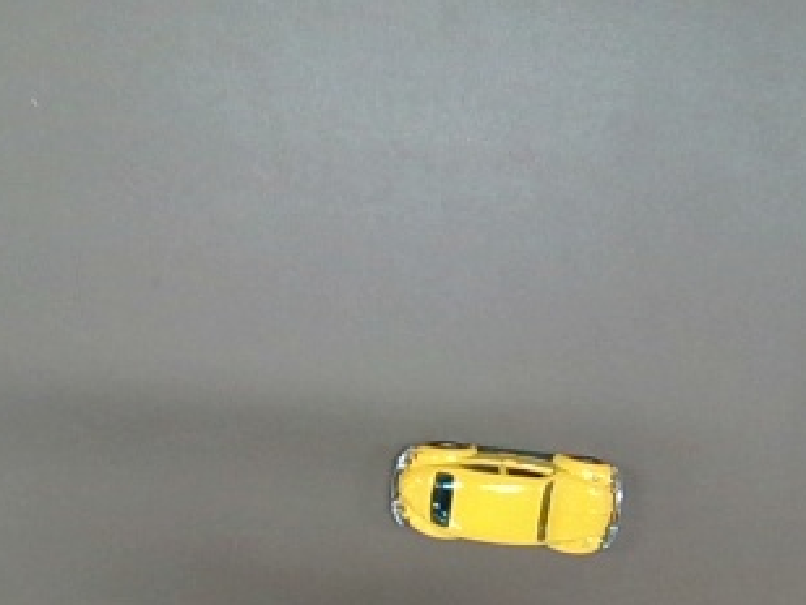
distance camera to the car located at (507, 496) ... 48.0 centimeters
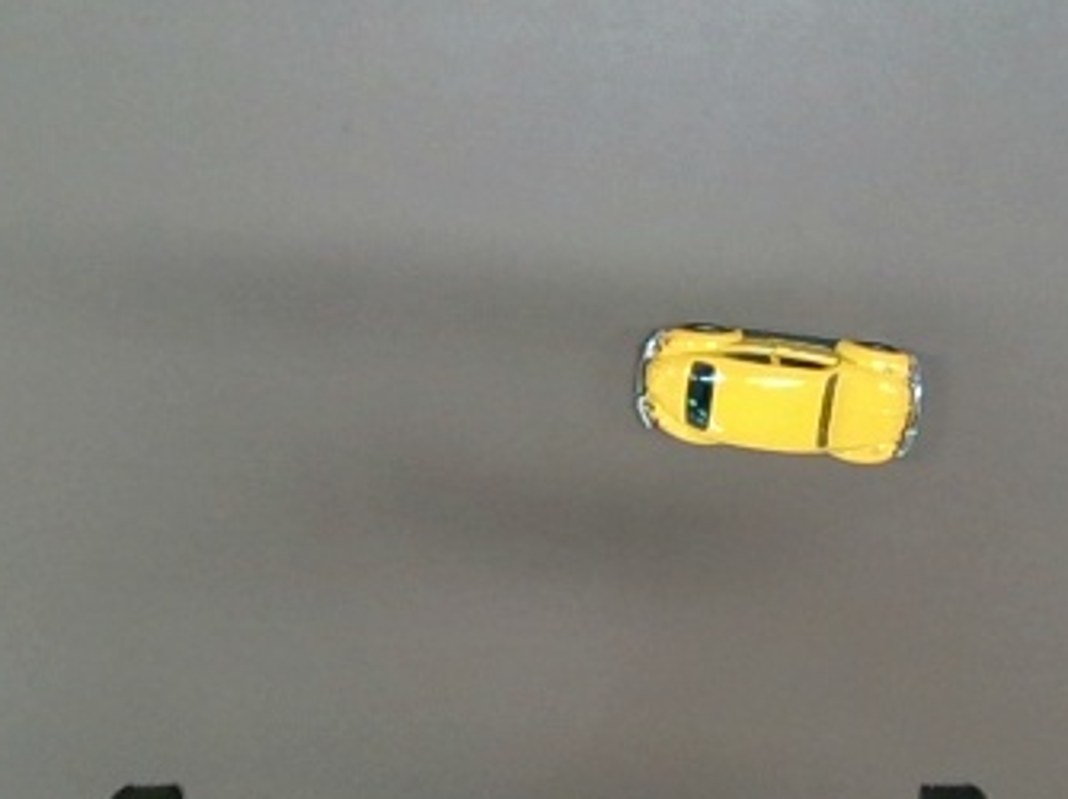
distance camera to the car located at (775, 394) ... 47.7 centimeters
